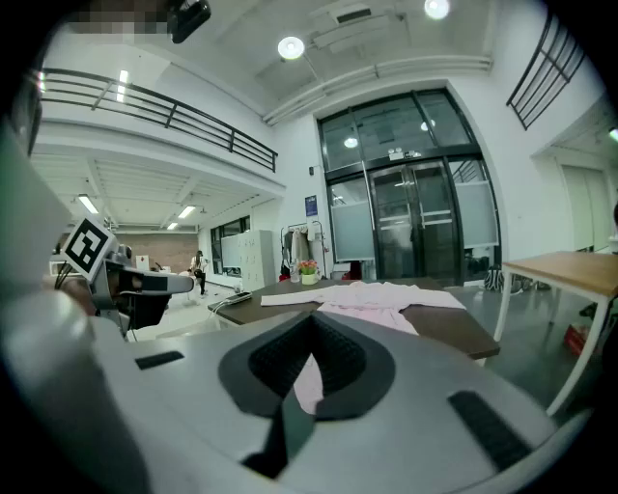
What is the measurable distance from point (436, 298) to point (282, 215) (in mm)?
3476

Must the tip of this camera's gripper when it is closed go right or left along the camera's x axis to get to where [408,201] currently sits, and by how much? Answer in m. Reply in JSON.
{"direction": "right", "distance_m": 1.897}

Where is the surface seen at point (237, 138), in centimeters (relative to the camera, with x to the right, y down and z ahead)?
(-159.3, -222.3, 253.7)

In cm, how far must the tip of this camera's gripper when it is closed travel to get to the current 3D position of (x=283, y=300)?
75.2

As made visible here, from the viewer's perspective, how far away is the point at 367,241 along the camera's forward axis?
115.50 inches

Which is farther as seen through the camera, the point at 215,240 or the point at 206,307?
the point at 215,240

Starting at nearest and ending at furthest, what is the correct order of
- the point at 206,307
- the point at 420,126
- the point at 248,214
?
the point at 420,126 → the point at 206,307 → the point at 248,214

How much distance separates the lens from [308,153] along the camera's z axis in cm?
319.3

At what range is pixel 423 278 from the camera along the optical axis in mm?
847

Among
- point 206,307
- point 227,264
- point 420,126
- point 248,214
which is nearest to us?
point 420,126

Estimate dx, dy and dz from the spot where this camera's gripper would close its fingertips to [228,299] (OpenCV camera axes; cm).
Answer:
(-47.3, 28.2, 63.7)

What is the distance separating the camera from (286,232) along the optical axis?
3.246 meters

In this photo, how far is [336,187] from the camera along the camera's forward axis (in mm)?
3264

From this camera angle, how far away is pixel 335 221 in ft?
10.801

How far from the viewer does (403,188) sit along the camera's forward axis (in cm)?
250.2

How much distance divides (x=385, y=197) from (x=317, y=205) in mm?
1442

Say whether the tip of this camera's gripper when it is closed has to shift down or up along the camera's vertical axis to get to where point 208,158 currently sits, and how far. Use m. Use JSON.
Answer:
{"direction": "up", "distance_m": 1.400}

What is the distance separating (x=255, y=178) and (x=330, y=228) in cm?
194.2

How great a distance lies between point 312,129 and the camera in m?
3.125

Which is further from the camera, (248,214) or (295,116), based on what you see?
(248,214)

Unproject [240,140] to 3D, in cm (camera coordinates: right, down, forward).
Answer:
(-154.5, -223.0, 263.1)

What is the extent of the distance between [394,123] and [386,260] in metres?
3.124

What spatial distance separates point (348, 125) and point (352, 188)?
5.719ft

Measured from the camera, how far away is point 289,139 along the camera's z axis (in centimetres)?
345.4

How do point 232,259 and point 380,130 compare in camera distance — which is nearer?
point 380,130

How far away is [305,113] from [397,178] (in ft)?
9.829

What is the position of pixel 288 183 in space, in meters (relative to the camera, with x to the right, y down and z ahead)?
(-0.582, -1.465, 3.497)
